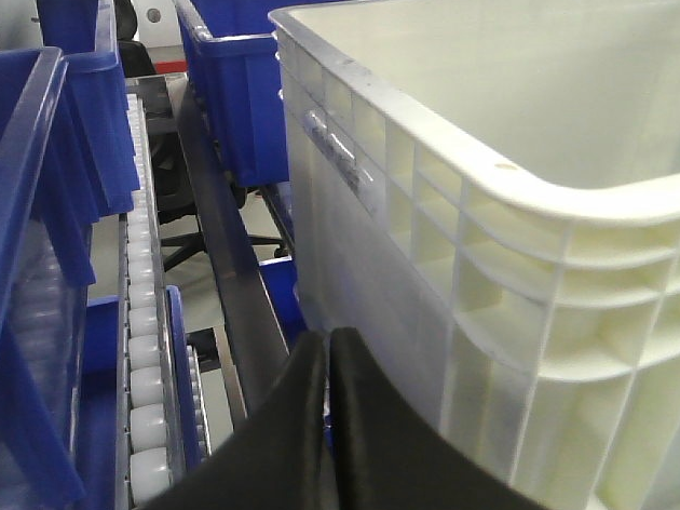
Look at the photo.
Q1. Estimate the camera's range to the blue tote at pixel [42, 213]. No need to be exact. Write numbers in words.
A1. thirty-seven centimetres

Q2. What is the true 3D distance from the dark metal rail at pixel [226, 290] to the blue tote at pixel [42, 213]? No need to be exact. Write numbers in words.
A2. fourteen centimetres

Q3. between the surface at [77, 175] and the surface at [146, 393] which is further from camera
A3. the surface at [77, 175]

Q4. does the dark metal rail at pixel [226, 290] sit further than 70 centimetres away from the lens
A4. no

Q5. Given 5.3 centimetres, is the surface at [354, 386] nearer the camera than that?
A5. no

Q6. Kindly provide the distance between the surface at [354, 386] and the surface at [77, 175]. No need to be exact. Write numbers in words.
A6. forty-five centimetres

